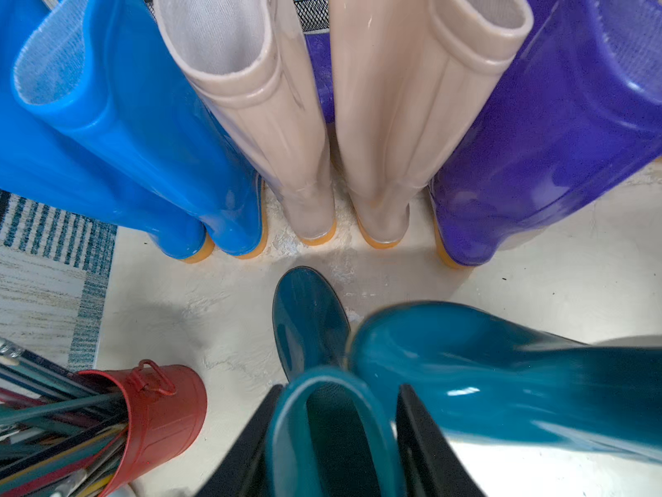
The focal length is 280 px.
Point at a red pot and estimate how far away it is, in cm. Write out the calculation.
Position in the image: (166, 413)
Edges: (138, 364), (156, 467)
Apparent span = √((156 − 138)² + (467 − 364)²) = 105 px
Real span ≈ 9.2 cm
Depth = focal length × real span ÷ apparent span = 280 × 9.2 ÷ 105 = 24.5 cm
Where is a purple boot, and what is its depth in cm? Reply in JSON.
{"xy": [563, 129], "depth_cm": 13.8}
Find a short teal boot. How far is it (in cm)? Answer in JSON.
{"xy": [310, 317], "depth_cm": 30.3}
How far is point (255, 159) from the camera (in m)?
0.190
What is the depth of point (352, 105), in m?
0.240
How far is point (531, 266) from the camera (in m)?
0.343
